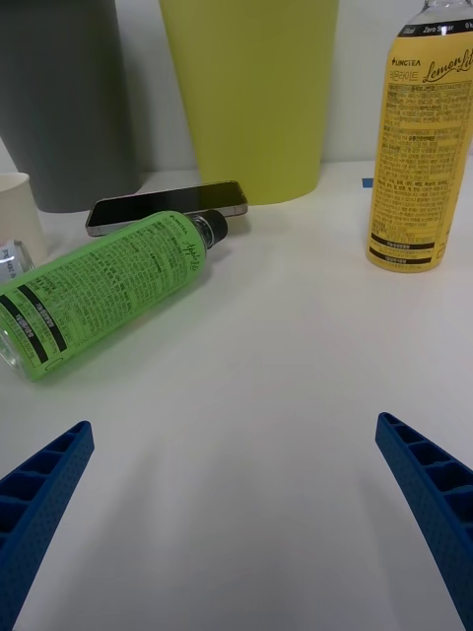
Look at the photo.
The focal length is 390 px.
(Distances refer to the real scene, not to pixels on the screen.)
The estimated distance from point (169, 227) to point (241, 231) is 137 millimetres.
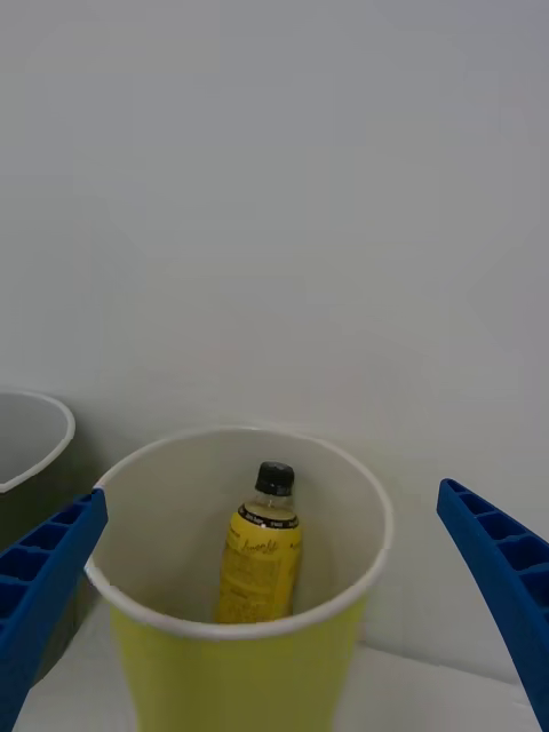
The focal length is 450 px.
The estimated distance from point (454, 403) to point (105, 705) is 399 millimetres.
